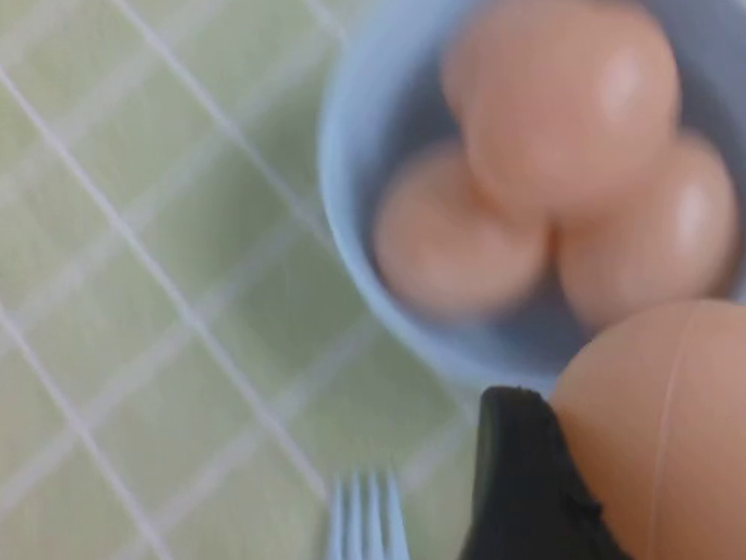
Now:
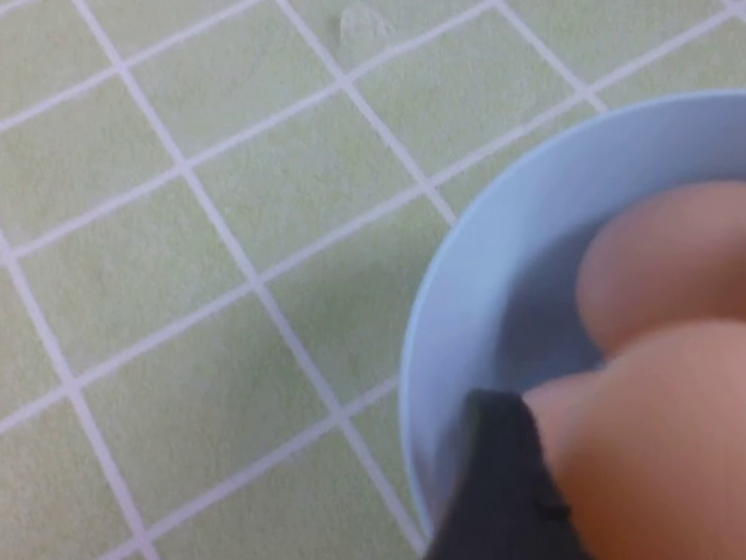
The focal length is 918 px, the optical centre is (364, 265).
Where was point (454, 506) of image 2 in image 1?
on the gripper
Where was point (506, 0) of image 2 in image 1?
out of view
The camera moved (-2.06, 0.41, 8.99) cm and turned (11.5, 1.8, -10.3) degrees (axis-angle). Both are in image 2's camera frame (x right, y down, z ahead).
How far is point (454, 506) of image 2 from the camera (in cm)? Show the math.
Match in image 1: it moves with the camera, so can't triangulate
Depth by eye ≈ 8.6 cm
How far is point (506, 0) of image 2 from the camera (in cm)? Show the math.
Match in image 1: out of view, so can't triangulate
Depth by eye ≈ 28.1 cm
